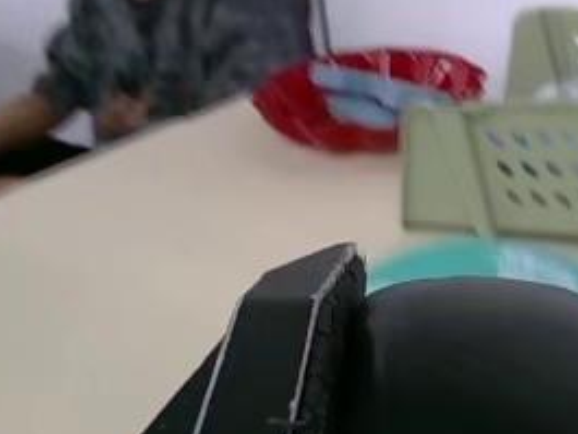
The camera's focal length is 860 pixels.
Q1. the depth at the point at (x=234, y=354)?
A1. 7.0 cm.

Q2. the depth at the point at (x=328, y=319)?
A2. 7.6 cm.

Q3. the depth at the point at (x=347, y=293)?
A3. 8.4 cm.

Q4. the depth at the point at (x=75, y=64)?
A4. 142.4 cm.

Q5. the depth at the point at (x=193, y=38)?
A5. 120.9 cm.

